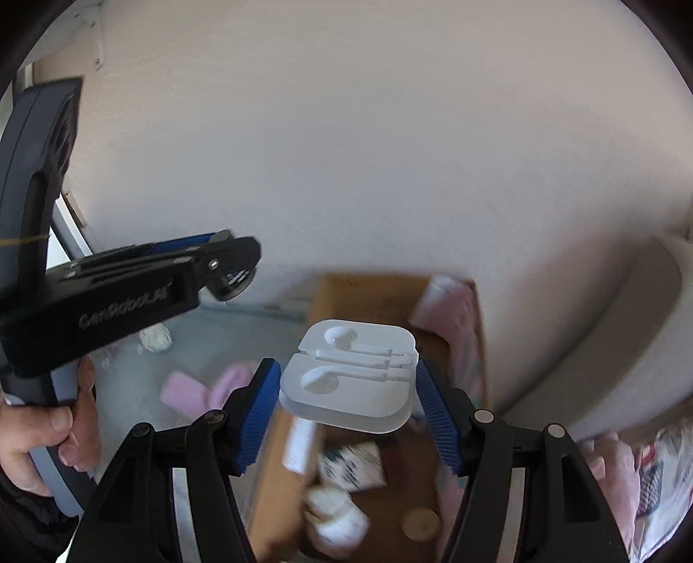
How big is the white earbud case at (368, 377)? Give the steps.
Real span ≈ 5.9 cm
Endpoints: (285, 368), (415, 383)
Span in pixels = sqrt((415 - 285)^2 + (383 - 368)^2) = 131 px
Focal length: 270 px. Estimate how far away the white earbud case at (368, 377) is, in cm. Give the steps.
Depth = focal length * real span / span in pixels = 270 * 5.9 / 131 = 12.2 cm
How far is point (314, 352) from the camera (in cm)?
12.6
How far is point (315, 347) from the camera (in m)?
0.127
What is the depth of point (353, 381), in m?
0.111
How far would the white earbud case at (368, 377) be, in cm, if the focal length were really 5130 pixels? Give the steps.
Depth = focal length * real span / span in pixels = 5130 * 5.9 / 131 = 231.0 cm
